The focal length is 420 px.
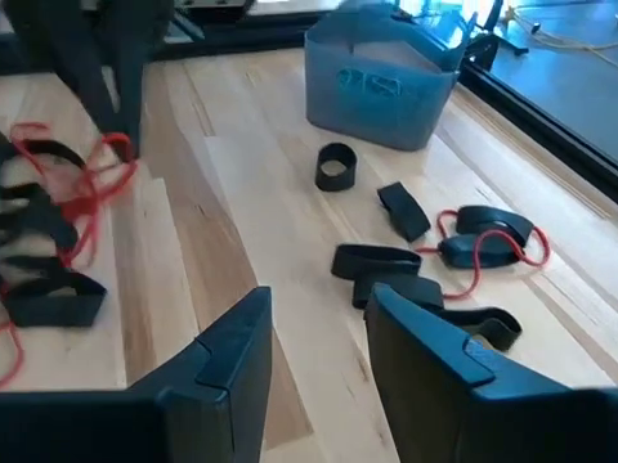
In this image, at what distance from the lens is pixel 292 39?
54.3cm

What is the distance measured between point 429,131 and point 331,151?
97 mm

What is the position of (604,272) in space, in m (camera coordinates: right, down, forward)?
(0.214, 0.029, 0.313)

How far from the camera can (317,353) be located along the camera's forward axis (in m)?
0.25

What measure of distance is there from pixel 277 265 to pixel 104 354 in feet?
0.40

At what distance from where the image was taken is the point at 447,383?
6.4 cm

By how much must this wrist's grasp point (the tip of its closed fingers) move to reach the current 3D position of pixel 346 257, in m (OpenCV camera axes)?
(0.020, -0.001, 0.165)

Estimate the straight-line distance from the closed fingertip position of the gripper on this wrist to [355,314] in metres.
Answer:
0.16

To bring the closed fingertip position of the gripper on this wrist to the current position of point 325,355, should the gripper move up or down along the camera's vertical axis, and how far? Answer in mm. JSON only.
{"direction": "down", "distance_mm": 54}

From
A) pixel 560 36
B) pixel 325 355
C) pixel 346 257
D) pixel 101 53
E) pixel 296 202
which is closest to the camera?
pixel 101 53

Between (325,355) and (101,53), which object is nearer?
(101,53)

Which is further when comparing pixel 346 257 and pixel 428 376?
pixel 346 257

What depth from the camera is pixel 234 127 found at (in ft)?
1.32

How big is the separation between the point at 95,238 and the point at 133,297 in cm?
6.3

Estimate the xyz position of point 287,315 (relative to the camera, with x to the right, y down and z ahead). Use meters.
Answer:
(-0.014, 0.053, 0.262)

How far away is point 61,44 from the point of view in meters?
0.17

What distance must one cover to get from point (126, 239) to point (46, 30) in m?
0.15

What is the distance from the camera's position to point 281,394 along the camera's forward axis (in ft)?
0.74

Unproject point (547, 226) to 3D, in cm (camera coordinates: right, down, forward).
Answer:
(19.0, -0.4, 34.3)

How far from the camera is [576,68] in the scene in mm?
2683

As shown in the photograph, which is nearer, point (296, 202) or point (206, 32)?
point (296, 202)

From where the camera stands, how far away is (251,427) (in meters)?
0.07

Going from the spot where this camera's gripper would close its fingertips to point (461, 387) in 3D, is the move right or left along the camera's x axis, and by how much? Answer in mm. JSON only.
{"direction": "right", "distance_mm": 18}

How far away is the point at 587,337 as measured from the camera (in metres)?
0.27

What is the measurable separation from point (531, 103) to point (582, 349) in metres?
0.28

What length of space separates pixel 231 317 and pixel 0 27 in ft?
2.03

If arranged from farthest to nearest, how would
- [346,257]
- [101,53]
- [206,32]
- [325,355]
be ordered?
1. [206,32]
2. [346,257]
3. [325,355]
4. [101,53]
